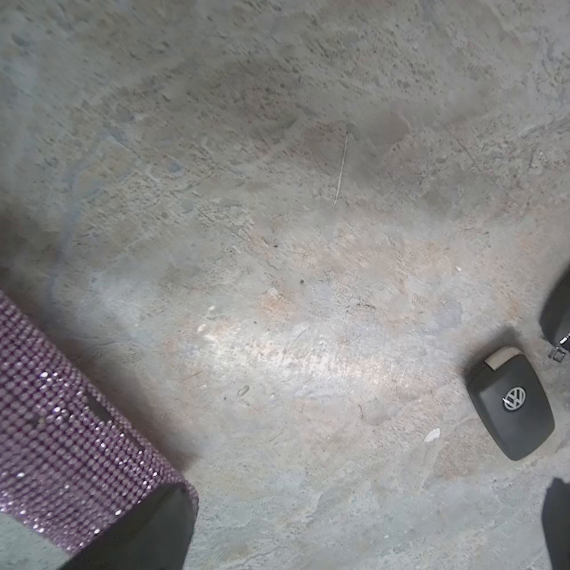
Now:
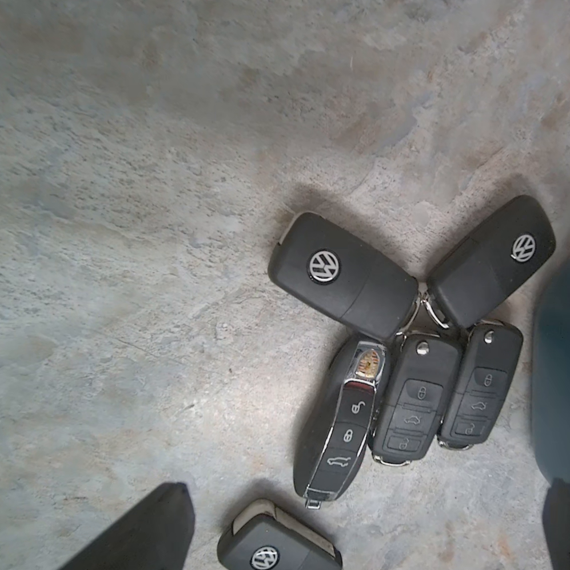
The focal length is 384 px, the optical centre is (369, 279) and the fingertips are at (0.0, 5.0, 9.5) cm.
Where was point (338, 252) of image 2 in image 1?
out of view
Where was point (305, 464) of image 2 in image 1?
out of view
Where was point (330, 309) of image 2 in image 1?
out of view
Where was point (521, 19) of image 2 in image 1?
out of view
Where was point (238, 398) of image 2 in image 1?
[523, 236]
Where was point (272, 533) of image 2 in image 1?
[527, 375]
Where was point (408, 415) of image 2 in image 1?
out of view
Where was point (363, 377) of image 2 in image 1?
out of view
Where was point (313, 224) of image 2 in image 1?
out of view
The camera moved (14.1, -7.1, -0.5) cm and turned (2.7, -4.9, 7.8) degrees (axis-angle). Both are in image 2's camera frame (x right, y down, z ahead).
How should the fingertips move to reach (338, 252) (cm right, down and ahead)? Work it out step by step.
In image 1: out of view, so can't triangulate
Depth ≈ 15.3 cm
Right of the camera = (x - centre x) × depth / focal length = (338 - 369) × 15.3 / 384 = -1.2 cm
Down from the camera = (y - centre y) × depth / focal length = (252 - 279) × 15.3 / 384 = -1.1 cm
From the fingertips = (right, down, depth) - fingertips = (-1.2, -1.1, 15.3) - (0.0, 5.0, 9.5) = (-1.2, -6.1, 5.8) cm
Between the fingers? no
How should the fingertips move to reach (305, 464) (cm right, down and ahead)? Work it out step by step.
In image 1: out of view, so can't triangulate
Depth ≈ 17.5 cm
Right of the camera ≈ -2.9 cm
Down from the camera ≈ 7.9 cm
From the fingertips = (right, down, depth) - fingertips = (-2.9, 7.9, 17.5) - (0.0, 5.0, 9.5) = (-2.9, 2.9, 8.0) cm
Between the fingers? no
